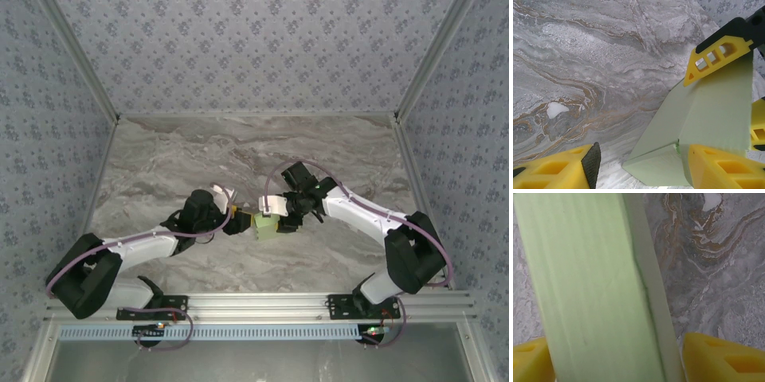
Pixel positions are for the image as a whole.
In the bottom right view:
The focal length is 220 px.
The in-plane displacement between the gripper axis and the paper box near 588,289 amounts to one centimetre to the left and three centimetres up.
